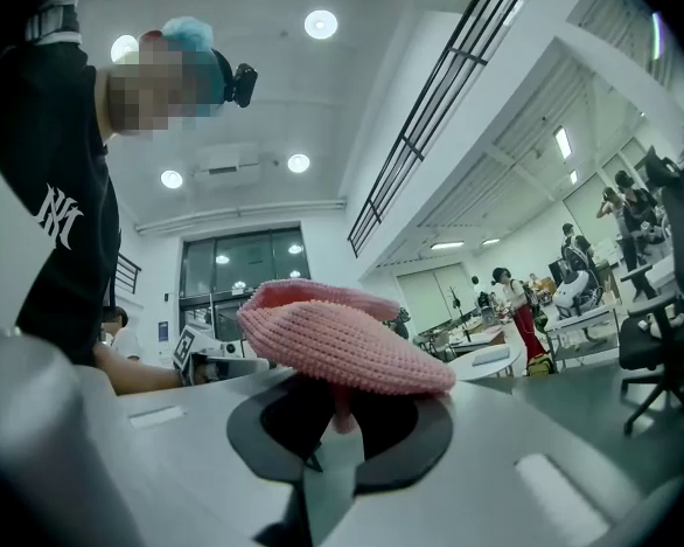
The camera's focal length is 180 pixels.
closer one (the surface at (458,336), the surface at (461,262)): surface at (458,336)
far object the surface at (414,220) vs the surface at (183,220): surface at (183,220)
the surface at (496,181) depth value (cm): 246
